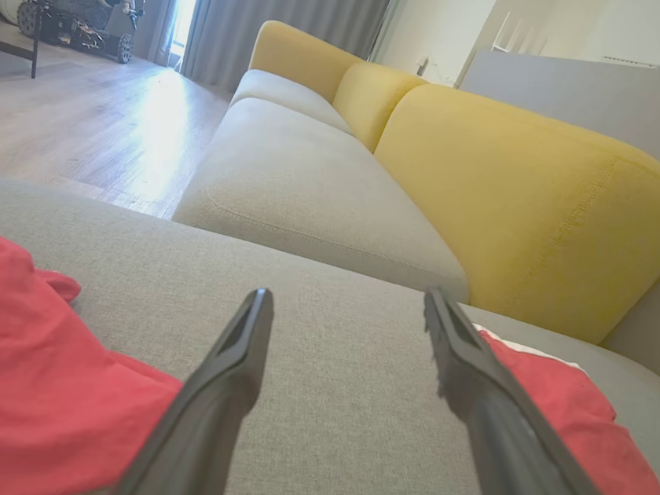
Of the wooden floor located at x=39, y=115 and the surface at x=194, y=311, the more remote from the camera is the wooden floor located at x=39, y=115.
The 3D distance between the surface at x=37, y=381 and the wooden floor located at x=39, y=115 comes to 1.71 meters.
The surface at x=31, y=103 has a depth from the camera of 1.55 meters.
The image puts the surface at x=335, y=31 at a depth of 3.42 meters.
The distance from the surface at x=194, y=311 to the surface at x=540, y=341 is 0.46 meters.
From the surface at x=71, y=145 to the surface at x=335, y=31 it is 2.72 meters.
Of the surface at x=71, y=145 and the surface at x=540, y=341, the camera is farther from the surface at x=71, y=145.
